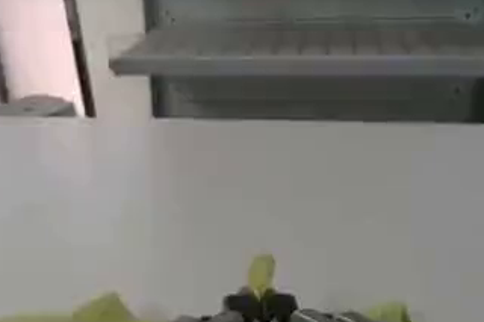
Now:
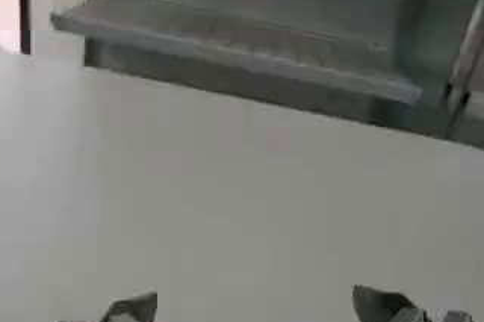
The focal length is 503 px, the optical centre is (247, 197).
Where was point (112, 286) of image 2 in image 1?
out of view
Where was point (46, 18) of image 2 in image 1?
[105, 66]
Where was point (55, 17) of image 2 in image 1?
[113, 62]
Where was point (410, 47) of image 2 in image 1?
out of view
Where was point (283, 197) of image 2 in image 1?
[428, 272]
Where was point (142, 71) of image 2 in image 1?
[213, 98]
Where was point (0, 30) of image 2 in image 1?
[70, 85]
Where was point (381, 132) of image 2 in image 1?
out of view
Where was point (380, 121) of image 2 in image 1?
out of view
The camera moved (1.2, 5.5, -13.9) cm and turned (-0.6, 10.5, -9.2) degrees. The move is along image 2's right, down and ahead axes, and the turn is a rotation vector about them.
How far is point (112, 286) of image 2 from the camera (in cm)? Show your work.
Same point in image 1: out of view, so can't triangulate
Estimated depth ≈ 31.1 cm
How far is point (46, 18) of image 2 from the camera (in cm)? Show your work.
Same point in image 1: (105, 66)
Lens distortion: small
With the camera's turn undone = (105, 66) rotated by (0.6, -10.5, 9.2) degrees = (24, 21)
Shift in x = 24 − 46 = -22 px
Pixels from centre = 24 − 247 = -223 px
Depth = (focal length × move right − pixels from centre × move ahead) ÷ shift = (503 × 1.2 − (-223) × (-13.9)) ÷ (-22) = (603.6 − 3099.7) ÷ (-22) = -2496.1 ÷ (-22) = 113.5 cm
